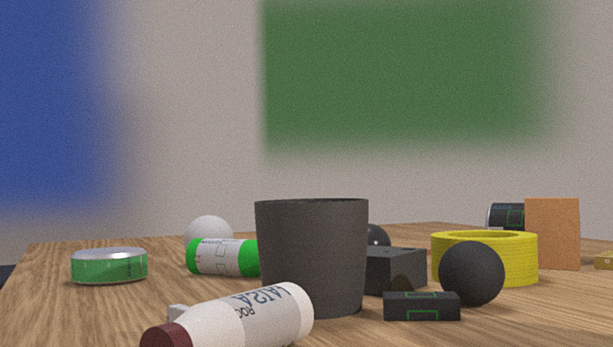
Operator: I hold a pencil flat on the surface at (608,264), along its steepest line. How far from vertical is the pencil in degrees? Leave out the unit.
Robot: 0
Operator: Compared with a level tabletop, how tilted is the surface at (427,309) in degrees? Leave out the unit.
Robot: 90
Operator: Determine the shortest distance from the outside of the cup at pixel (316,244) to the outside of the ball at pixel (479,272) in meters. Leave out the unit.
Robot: 0.06
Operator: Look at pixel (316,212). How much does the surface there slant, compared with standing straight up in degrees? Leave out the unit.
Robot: 1
